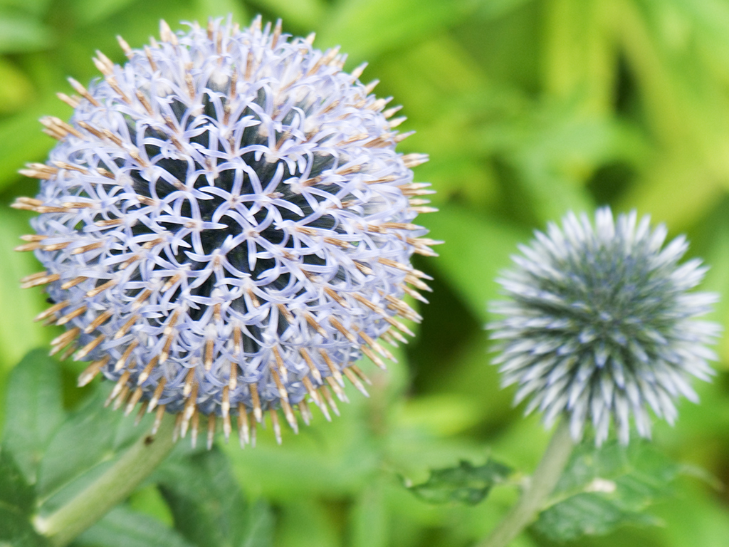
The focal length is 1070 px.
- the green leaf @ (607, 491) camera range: 0.145 metres
